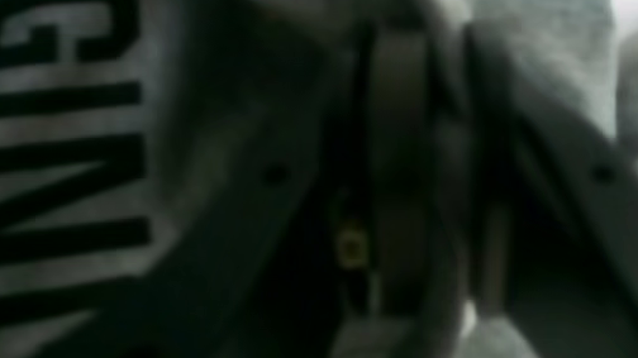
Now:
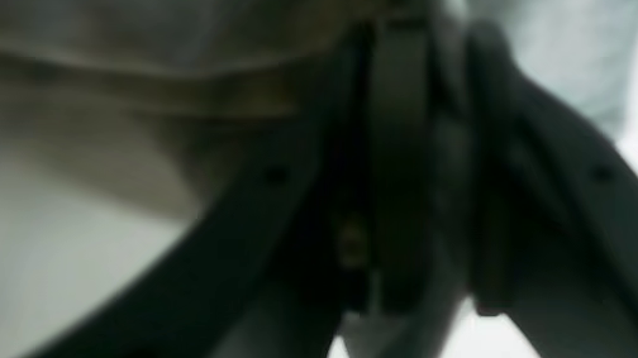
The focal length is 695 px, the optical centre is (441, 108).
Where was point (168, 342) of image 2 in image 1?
on the gripper
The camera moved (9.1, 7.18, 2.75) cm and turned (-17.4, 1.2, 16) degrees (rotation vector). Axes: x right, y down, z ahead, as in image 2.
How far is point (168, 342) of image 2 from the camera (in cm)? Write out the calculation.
Same point in image 1: it moves with the camera, so can't triangulate
Depth by eye ≈ 6.0 cm
